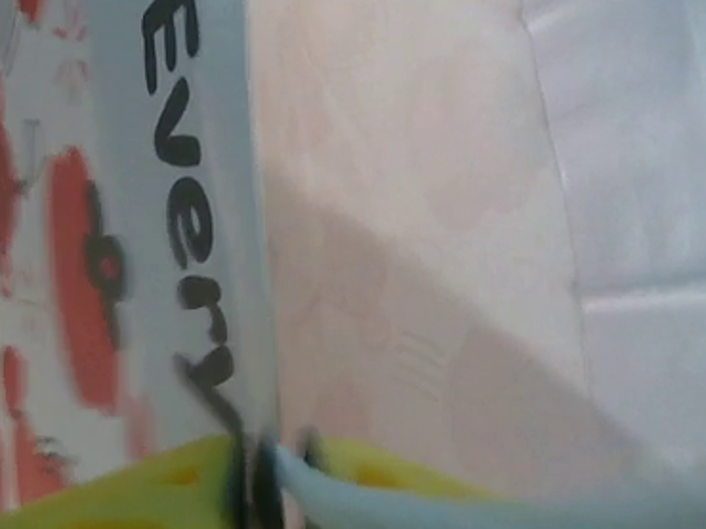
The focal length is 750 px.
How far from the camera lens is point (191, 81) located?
0.10m

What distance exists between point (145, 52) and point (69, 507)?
69mm

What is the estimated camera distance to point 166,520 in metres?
0.07

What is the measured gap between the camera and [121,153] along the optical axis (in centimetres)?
12.0

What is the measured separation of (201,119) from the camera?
9.8 cm

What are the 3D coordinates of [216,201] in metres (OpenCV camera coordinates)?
(-0.018, -0.008, 0.097)

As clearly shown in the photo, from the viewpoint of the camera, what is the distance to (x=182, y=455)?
82mm

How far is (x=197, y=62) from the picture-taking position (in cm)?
9.9

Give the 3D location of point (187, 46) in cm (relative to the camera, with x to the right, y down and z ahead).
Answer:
(-2.3, -3.0, 10.0)

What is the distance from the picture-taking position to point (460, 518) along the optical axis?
0.238 ft

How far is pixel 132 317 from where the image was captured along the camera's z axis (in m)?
0.12

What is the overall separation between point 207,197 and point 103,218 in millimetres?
37

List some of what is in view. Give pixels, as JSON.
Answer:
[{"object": "pale handle cord", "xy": [552, 520]}]

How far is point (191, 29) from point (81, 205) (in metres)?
0.05
